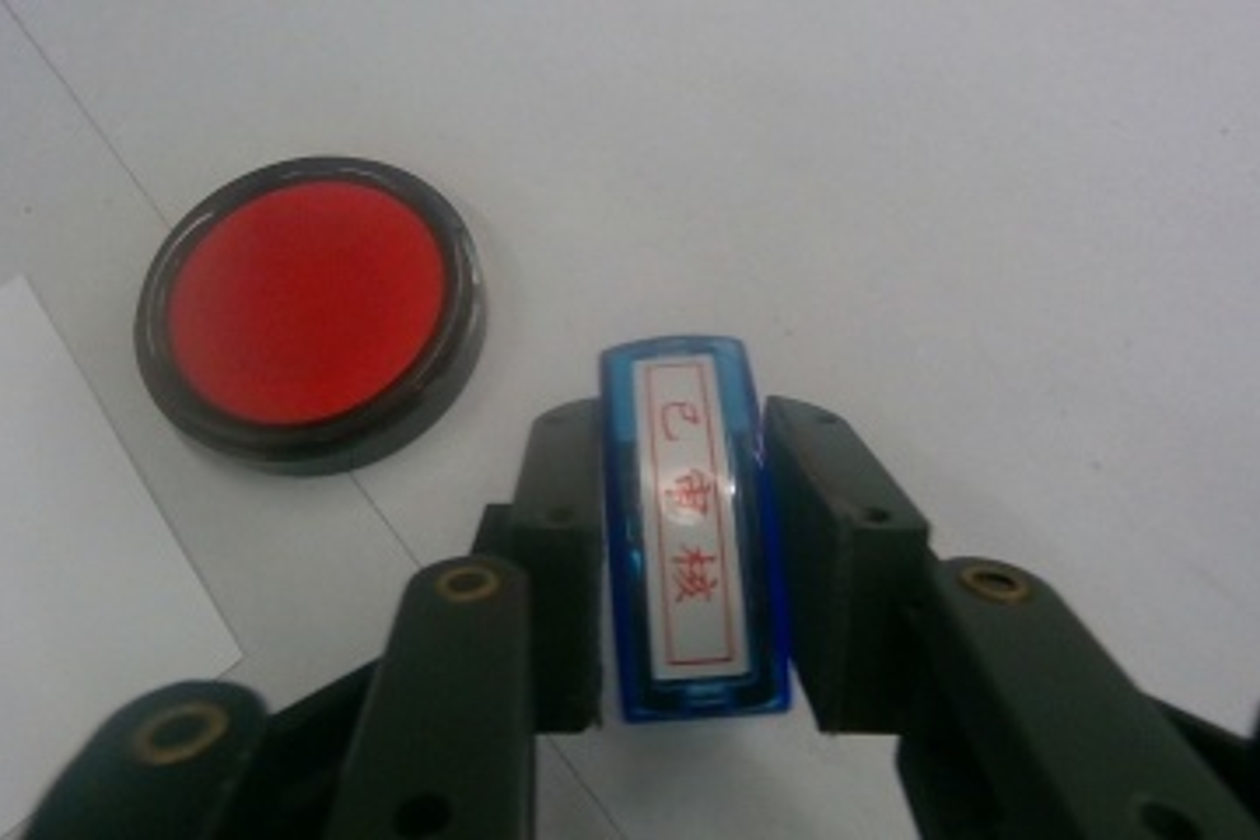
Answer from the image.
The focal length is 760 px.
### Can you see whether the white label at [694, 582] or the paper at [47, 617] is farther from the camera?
the paper

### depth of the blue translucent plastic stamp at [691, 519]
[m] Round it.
about 0.09 metres

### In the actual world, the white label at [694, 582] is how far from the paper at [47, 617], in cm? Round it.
about 13 centimetres

